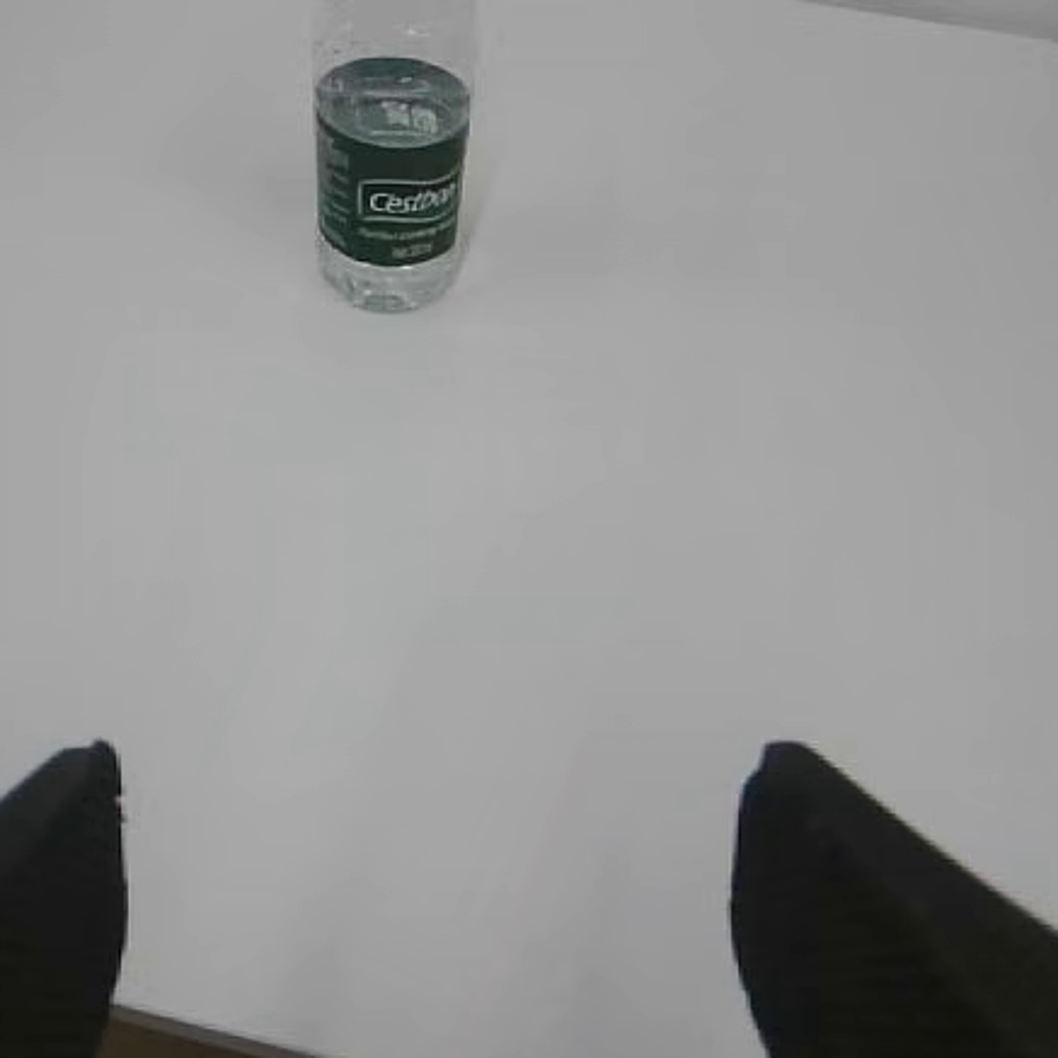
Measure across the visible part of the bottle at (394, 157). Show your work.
Real size: about 5.7 cm
Opposite edges: (315, 157), (466, 157)
Size in pixels = 466 - 315 = 151 px
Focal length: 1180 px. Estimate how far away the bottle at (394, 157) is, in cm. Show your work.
Depth = focal length * real size / size in pixels = 1180 * 5.7 / 151 = 44.5 cm
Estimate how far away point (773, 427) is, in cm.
46.5
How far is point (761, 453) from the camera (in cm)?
45.6
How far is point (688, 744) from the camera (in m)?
0.378
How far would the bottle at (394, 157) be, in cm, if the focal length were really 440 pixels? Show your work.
Depth = focal length * real size / size in pixels = 440 * 5.7 / 151 = 16.6 cm
